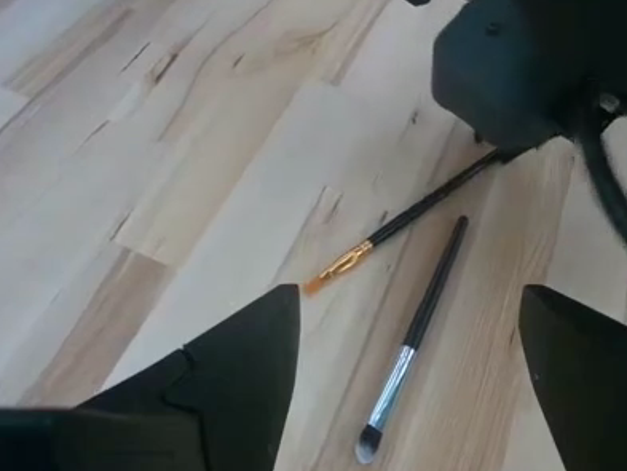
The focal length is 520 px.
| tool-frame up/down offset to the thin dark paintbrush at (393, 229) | down by 4cm |
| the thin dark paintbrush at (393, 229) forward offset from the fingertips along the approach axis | 16cm |
